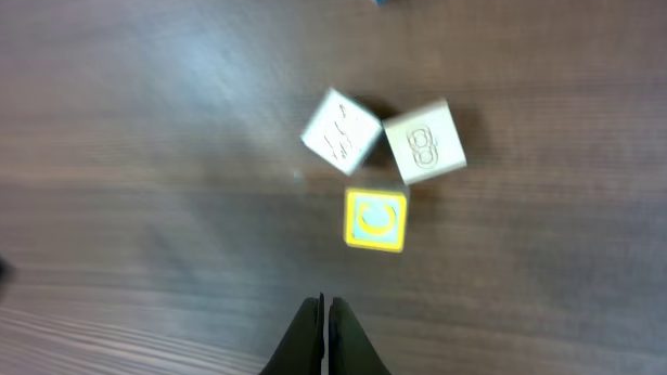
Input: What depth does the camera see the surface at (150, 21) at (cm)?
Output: 21.9 cm
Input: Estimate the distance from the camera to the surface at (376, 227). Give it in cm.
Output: 17.8 cm
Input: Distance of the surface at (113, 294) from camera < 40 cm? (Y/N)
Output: Y
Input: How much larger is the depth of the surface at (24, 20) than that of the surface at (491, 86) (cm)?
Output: 6.5 cm
